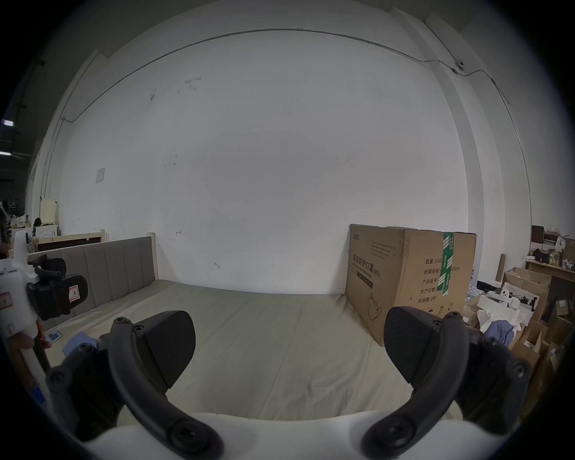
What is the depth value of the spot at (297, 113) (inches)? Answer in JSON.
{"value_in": 42.2}
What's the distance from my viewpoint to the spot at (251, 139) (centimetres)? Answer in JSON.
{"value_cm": 109.0}
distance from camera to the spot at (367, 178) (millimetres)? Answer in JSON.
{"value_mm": 1090}
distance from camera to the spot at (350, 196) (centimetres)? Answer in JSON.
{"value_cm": 110.3}
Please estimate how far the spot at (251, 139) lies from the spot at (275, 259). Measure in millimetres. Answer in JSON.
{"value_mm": 864}
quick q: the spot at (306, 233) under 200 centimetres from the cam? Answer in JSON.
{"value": true}
